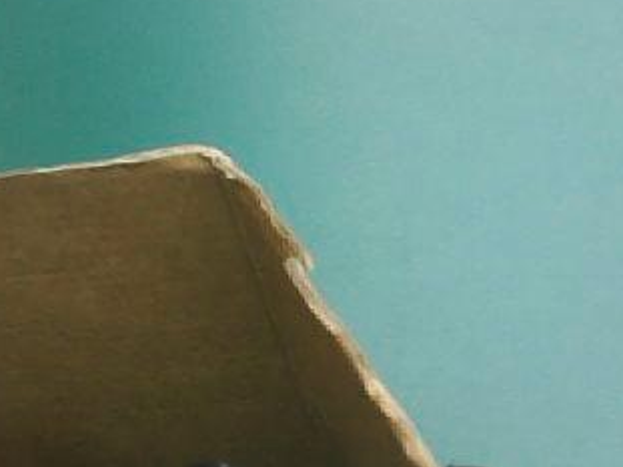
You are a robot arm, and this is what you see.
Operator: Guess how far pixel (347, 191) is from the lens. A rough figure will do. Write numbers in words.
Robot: thirty-eight centimetres
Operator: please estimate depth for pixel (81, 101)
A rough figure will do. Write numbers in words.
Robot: forty-two centimetres
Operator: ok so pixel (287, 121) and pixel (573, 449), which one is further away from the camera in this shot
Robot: pixel (287, 121)
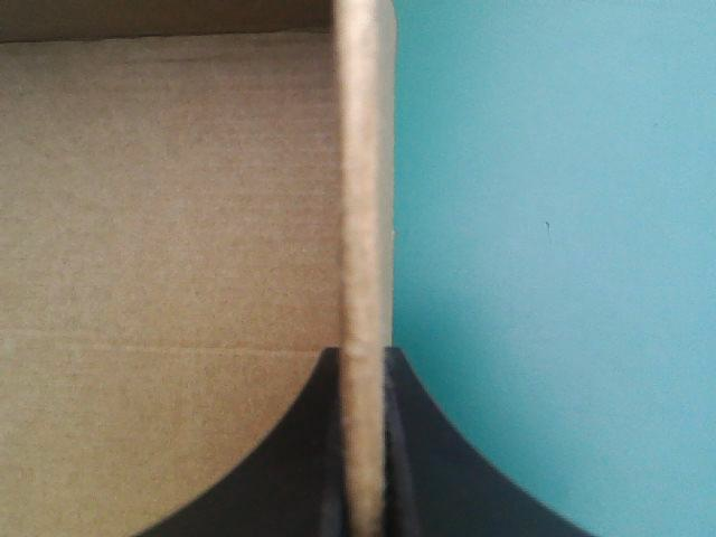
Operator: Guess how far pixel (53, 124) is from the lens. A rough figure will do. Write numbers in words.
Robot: seventeen centimetres
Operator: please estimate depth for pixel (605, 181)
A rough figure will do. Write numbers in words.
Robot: thirty-three centimetres
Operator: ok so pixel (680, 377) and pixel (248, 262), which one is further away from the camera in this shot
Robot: pixel (680, 377)
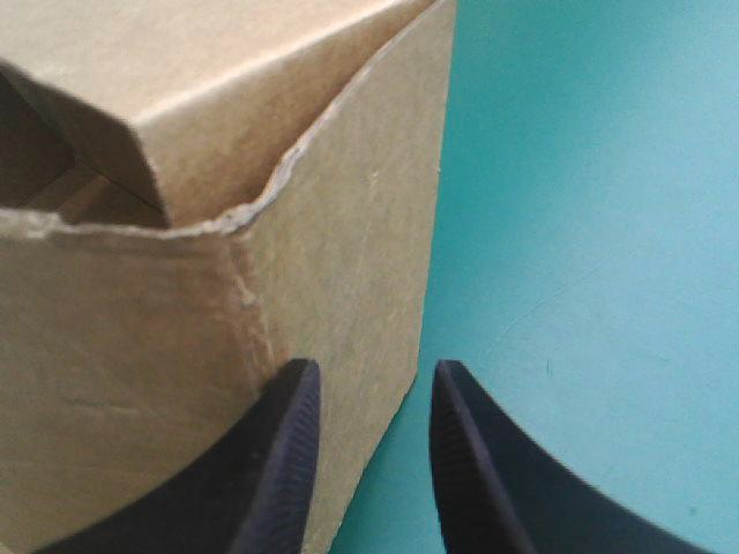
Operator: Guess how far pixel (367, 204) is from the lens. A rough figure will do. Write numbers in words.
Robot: fourteen centimetres
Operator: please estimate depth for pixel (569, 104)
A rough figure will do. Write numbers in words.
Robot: thirty-four centimetres
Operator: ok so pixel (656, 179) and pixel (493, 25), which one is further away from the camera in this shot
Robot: pixel (493, 25)
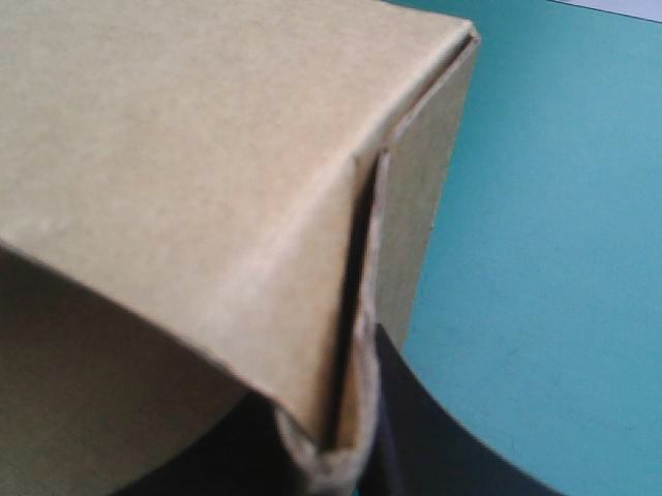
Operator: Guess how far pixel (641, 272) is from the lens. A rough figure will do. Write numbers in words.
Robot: twenty-seven centimetres
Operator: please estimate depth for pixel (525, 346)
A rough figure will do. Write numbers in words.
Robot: twenty-five centimetres
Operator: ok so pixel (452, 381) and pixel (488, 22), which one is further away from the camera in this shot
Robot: pixel (488, 22)
